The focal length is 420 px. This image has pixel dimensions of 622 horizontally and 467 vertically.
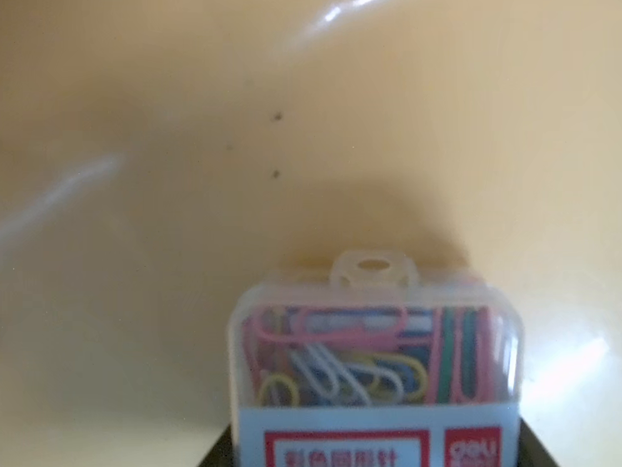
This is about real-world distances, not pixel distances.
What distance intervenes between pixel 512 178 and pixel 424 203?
2.0 cm

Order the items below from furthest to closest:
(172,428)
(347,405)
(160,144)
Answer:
(172,428), (160,144), (347,405)

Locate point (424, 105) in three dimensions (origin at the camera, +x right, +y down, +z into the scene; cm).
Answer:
(2.4, -2.6, 8.5)

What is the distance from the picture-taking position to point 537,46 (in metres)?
0.08

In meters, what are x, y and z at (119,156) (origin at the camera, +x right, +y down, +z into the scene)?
(-0.040, -0.016, 0.097)

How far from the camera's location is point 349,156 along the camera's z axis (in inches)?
3.57

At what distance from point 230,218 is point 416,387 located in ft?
0.17

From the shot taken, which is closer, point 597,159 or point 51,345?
point 597,159

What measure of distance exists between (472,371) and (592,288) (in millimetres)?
45

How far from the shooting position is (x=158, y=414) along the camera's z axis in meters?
0.11

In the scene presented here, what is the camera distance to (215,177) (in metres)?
0.10

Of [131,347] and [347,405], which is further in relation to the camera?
[131,347]

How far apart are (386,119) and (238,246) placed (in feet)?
0.14

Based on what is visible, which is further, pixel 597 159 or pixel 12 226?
pixel 12 226

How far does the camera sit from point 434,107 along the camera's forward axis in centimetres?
8.5

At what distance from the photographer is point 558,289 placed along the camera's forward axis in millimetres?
93

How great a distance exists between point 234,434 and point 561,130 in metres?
0.09

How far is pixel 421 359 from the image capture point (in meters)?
0.07

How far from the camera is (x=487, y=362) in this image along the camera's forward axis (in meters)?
0.07

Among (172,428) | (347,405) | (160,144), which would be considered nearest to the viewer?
(347,405)

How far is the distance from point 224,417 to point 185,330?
23mm

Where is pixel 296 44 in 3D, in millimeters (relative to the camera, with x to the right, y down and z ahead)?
(-3, -37, 85)

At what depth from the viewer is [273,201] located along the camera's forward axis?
0.315 feet
